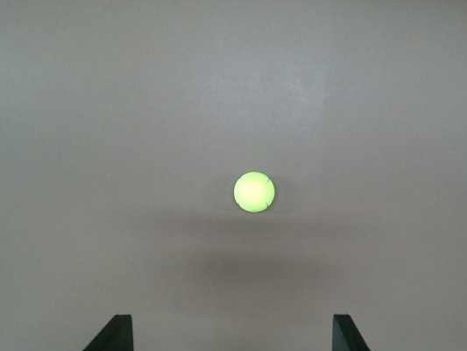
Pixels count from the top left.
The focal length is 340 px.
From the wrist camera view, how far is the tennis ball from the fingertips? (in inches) 14.9
